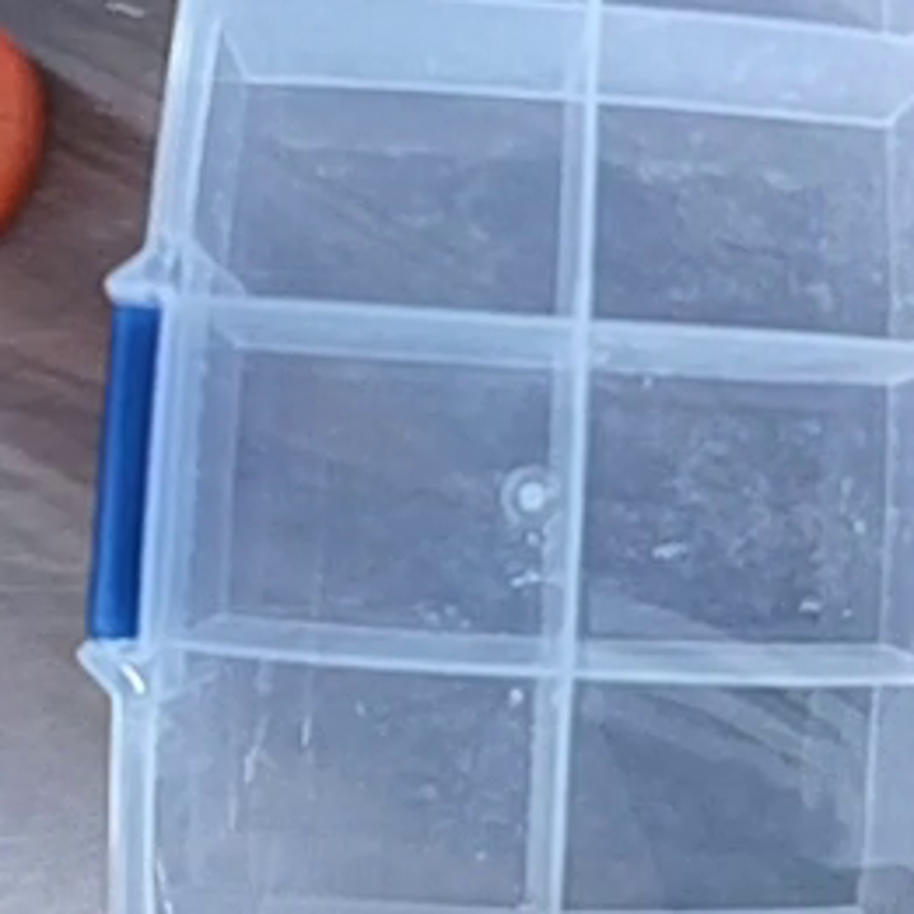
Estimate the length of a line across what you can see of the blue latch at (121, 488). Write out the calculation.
Actual span ≈ 2.4 cm
Edge pixels: (111, 640), (134, 304)
Span in the image = √((134 − 111)² + (640 − 304)²) = 337 px
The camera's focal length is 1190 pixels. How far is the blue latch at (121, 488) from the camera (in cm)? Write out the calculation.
Depth = focal length × actual span / span in the image = 1190 × 2.4 / 337 = 8.5 cm
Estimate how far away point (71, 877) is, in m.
0.158
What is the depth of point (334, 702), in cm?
8.8
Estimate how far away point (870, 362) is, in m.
0.086
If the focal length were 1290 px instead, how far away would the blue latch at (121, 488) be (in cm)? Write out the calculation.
Depth = focal length × actual span / span in the image = 1290 × 2.4 / 337 = 9.2 cm
